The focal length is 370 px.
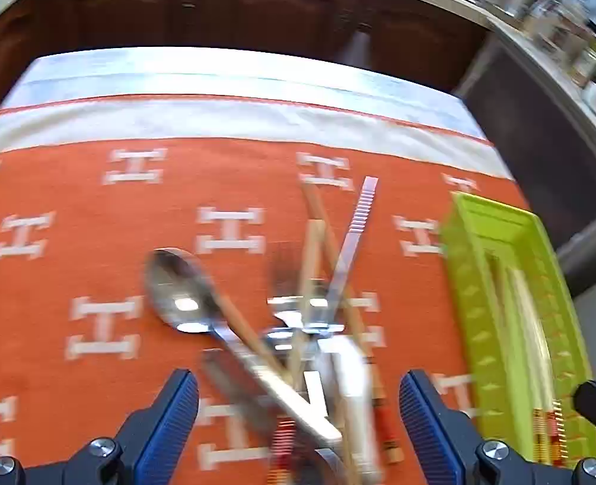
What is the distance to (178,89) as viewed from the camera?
375 mm

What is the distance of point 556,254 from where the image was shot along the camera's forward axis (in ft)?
2.083

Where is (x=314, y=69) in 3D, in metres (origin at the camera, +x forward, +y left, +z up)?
(0.471, -0.023, 0.243)

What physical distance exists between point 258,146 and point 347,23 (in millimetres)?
646

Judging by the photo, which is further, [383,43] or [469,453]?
[383,43]

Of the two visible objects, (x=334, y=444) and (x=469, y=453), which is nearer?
(x=469, y=453)

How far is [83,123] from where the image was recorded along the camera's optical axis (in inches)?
12.30

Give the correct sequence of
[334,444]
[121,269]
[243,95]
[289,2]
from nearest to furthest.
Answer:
[334,444] < [121,269] < [243,95] < [289,2]

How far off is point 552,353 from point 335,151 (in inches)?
11.66

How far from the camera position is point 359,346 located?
0.247 meters

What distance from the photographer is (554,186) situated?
0.649m

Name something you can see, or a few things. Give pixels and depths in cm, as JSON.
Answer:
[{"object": "white ceramic spoon", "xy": [356, 409], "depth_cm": 20.9}, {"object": "orange cloth", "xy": [29, 356], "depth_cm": 18.6}, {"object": "metal spoon", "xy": [178, 297], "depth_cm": 22.8}]

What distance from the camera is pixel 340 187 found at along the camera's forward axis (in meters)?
0.337

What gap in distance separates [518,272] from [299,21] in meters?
0.741

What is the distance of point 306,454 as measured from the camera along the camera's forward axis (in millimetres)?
190

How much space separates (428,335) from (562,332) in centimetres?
14.8

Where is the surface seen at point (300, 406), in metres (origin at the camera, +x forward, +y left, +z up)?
(0.202, -0.002, -0.097)

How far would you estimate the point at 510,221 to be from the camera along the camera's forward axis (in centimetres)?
33.7
